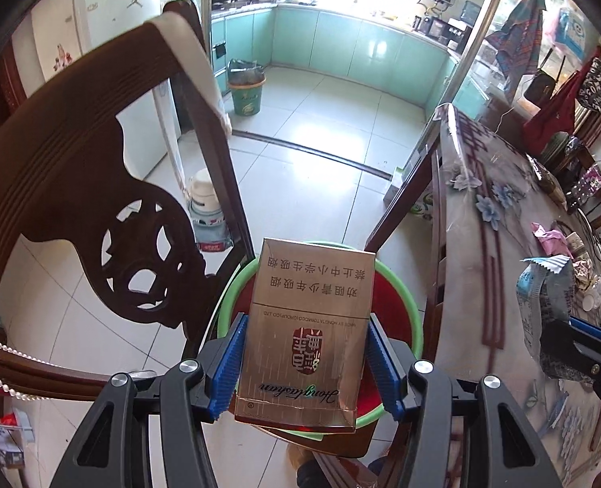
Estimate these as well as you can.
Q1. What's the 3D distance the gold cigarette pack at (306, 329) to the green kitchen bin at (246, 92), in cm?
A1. 172.4 cm.

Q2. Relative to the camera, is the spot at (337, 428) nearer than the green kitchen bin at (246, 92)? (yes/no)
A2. Yes.

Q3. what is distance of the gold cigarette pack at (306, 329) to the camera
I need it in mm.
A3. 103 mm.

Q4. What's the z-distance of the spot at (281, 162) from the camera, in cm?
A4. 135.0 cm.

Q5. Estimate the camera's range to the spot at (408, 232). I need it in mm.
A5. 1189 mm.

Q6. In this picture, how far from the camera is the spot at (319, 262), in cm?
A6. 11.3 cm.

